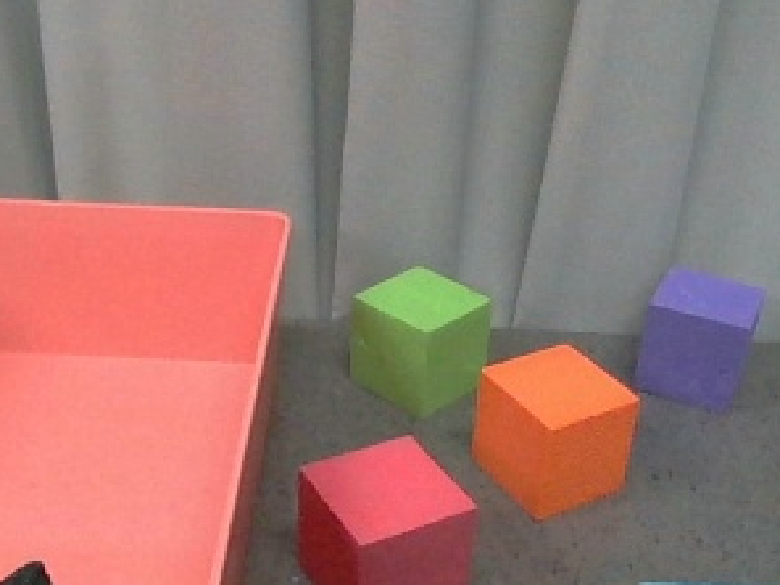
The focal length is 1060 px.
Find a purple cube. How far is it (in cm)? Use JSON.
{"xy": [702, 317], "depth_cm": 63.6}
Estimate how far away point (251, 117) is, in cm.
66.4
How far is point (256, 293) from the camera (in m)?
0.651
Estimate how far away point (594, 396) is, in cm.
55.6
